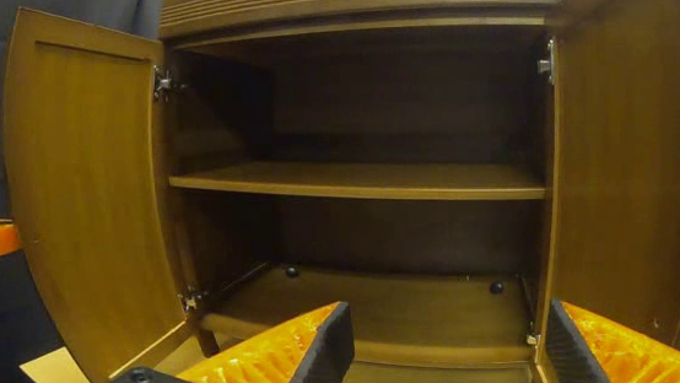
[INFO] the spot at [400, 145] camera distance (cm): 76
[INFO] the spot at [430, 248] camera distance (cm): 80
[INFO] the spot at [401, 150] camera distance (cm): 76
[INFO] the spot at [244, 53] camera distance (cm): 59
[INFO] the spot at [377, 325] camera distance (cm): 60
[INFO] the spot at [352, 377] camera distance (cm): 59
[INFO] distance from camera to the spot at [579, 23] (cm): 26
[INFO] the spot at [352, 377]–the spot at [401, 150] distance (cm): 49
